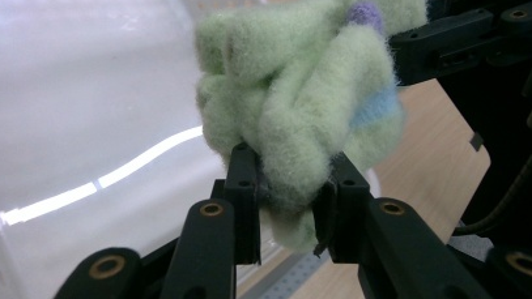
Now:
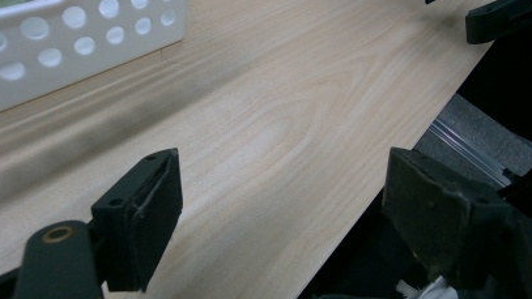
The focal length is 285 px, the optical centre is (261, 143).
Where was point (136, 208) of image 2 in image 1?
on the gripper
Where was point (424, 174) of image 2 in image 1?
on the gripper
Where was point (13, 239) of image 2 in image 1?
out of view
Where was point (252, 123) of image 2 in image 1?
[336, 280]
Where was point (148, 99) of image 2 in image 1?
[283, 260]
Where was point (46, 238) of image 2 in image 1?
on the gripper
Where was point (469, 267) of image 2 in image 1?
on the gripper
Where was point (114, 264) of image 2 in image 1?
on the gripper
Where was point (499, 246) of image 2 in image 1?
on the gripper
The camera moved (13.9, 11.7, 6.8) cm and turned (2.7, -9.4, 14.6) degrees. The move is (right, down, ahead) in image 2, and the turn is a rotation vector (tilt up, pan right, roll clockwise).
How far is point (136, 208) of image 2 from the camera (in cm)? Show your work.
Match in image 1: it moves with the camera, so can't triangulate
Depth by eye: about 6.6 cm
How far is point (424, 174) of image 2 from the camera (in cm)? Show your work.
Match in image 1: it moves with the camera, so can't triangulate
Depth by eye: about 7.7 cm
